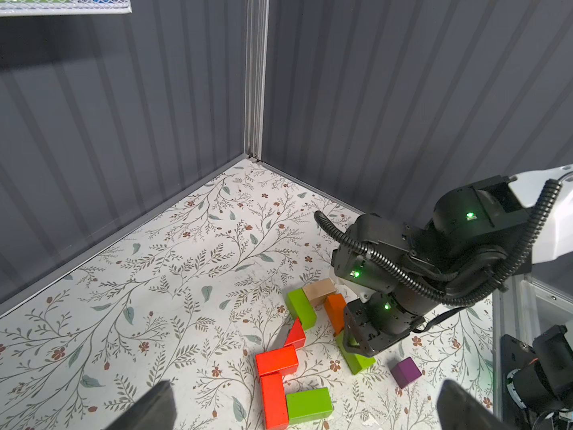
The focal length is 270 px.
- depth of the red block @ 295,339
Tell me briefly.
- Approximately 419 mm.
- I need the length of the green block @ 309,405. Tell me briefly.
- Somewhere around 60 mm.
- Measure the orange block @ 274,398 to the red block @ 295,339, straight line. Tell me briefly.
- roughly 84 mm
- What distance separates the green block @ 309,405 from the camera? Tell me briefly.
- Around 361 mm.
